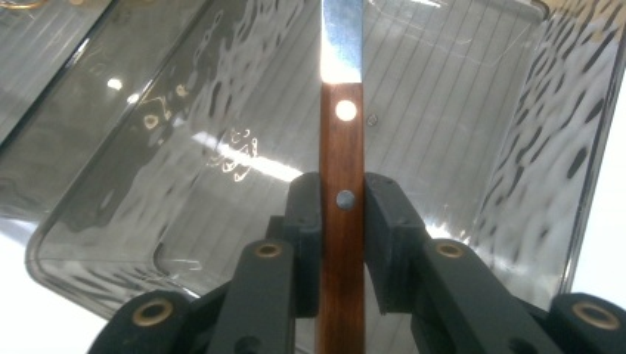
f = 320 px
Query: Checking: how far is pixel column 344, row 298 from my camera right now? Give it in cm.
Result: 8.4 cm.
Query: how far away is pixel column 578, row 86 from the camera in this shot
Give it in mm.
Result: 136 mm.
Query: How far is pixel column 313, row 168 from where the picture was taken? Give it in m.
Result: 0.185 m.
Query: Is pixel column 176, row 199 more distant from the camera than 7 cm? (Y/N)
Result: Y.
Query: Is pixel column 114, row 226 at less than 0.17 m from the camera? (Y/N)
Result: Y.
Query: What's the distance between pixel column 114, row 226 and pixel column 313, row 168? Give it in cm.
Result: 10.1 cm.
